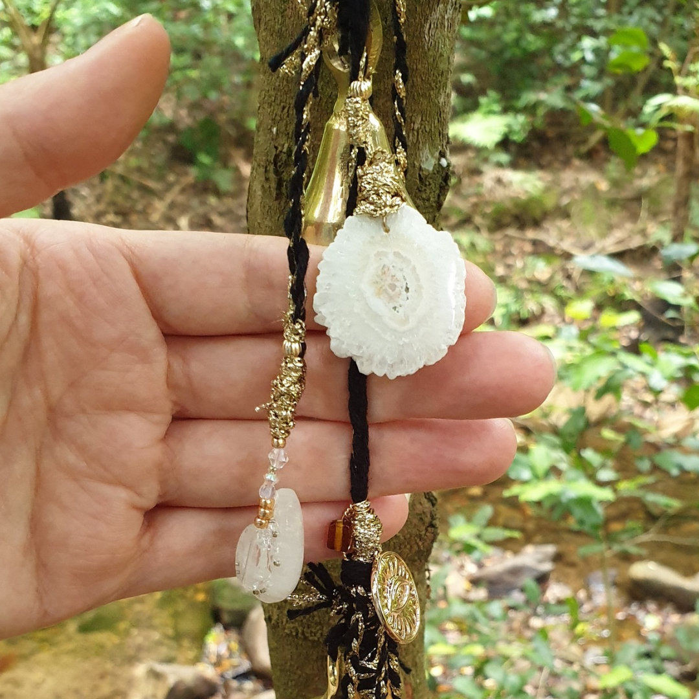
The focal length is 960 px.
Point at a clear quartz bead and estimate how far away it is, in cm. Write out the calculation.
Position in the image: (273, 552)
Endpoints: (258, 599), (293, 490)
Span in pixels = √((293 − 258)² + (599 − 490)²) = 114 px
Real span ≈ 2.2 cm
Depth = focal length × real span / span in pixels = 960 × 2.2 / 114 = 18.5 cm
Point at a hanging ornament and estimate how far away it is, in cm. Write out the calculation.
Position in the image: (391, 293)
Endpoints: (391, 213), (391, 378)
Span in pixels = 378 − 213 = 165 px
Real span ≈ 3.2 cm
Depth = focal length × real span / span in pixels = 960 × 3.2 / 165 = 18.6 cm
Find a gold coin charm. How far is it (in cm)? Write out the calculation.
Position in the image: (395, 597)
Endpoints: (384, 551), (407, 643)
Span in pixels = √((407 − 384)² + (643 − 551)²) = 95 px
Real span ≈ 1.9 cm
Depth = focal length × real span / span in pixels = 960 × 1.9 / 95 = 19.2 cm
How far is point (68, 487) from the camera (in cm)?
20.0
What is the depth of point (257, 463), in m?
0.200
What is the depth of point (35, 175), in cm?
19.1
